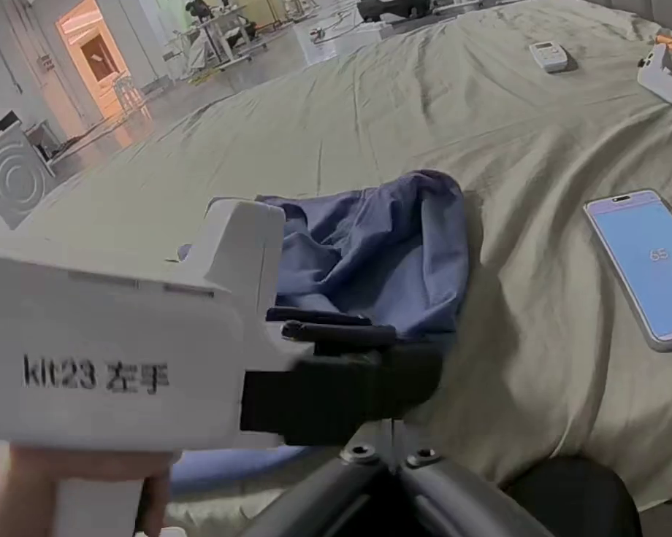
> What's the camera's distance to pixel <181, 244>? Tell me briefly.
Its depth is about 20.7in.
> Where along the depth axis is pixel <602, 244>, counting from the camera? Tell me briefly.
About 10.5in from the camera.
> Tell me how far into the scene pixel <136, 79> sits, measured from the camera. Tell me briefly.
The depth is 247.8in.
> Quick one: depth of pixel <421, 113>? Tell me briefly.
I'd estimate 21.8in.
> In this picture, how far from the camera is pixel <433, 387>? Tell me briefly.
Close to 8.5in.
